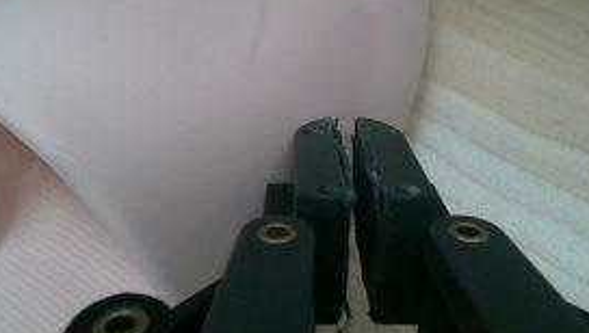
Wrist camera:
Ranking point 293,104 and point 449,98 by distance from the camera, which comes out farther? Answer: point 449,98
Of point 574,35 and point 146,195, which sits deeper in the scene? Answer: point 574,35
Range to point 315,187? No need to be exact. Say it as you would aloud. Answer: eight centimetres
